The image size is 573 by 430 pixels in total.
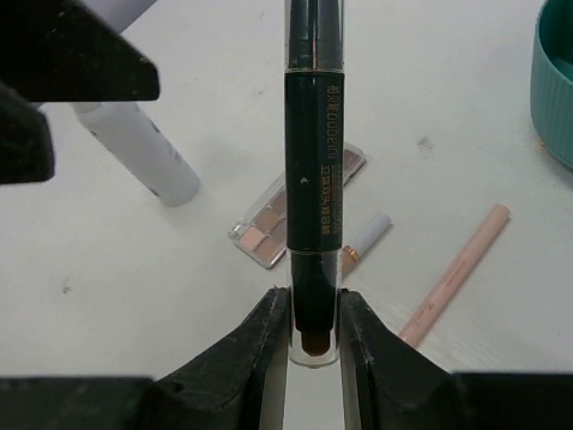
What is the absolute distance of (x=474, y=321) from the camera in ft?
1.017

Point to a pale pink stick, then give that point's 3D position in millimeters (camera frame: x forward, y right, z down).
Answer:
(457, 272), at (327, 121, 41)

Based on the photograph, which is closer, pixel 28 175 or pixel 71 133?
pixel 28 175

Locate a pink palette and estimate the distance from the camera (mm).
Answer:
(261, 234), 404 mm

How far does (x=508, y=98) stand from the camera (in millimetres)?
395

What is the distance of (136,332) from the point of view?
0.401 metres

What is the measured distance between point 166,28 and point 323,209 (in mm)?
591

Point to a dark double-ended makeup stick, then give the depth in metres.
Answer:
(317, 127), 0.126 metres

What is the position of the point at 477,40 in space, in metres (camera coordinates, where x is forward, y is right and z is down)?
(0.442, 0.182, -0.166)

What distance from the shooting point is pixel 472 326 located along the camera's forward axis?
30.8 centimetres

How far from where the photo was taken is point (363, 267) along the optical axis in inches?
14.16

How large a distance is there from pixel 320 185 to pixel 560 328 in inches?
9.60

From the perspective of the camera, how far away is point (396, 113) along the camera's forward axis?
42.9 cm

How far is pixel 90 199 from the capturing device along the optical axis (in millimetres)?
510

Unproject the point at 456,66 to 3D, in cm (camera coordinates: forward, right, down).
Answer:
(43.5, 15.8, -13.8)

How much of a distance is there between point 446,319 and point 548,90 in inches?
6.47

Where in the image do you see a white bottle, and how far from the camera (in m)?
(131, 145), 0.394 m

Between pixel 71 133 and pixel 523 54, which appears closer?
pixel 523 54

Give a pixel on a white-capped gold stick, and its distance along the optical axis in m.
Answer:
(366, 236), 0.369 m

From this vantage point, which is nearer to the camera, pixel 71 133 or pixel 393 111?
pixel 393 111

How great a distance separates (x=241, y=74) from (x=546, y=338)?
0.402 meters

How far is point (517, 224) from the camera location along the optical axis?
335 millimetres
